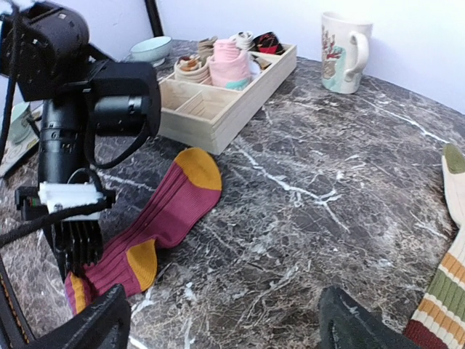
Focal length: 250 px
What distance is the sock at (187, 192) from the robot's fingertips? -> 194 mm
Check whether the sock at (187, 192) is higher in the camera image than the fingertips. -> yes
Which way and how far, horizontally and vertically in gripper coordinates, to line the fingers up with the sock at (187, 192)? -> 44 mm to the left / 51 mm down
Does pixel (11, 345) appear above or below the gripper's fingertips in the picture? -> below
